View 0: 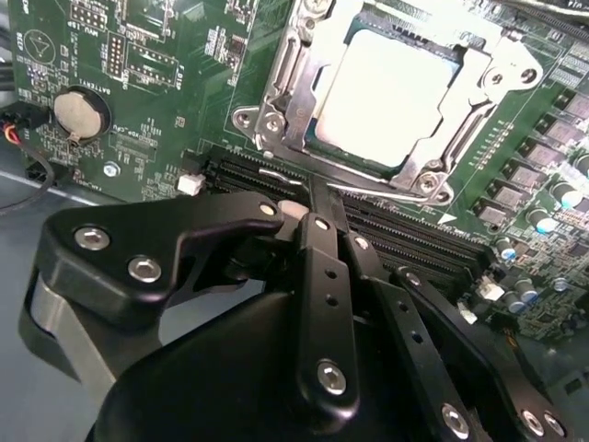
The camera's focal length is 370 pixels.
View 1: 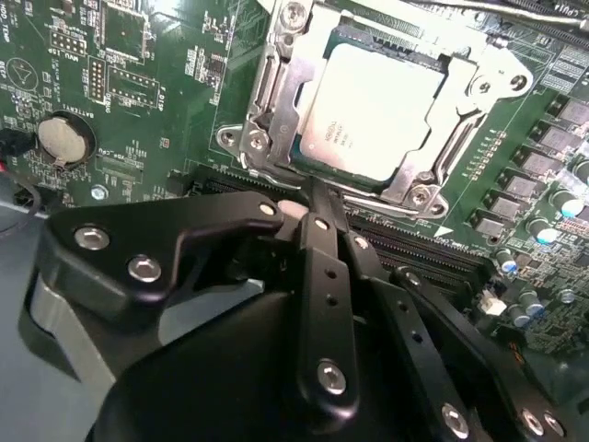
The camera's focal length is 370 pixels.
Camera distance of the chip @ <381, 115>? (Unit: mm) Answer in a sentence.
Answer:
In camera coordinates, the chip @ <381, 115> has a depth of 133 mm.
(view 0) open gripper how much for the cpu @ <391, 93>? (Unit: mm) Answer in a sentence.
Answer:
The cpu @ <391, 93> is approximately 44 mm in width.
